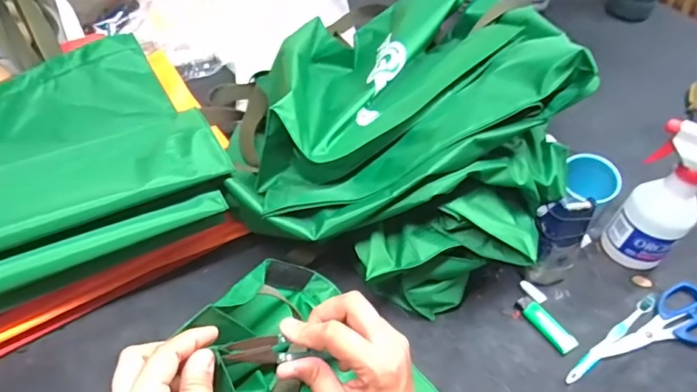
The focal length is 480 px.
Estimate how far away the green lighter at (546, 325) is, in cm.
57.1
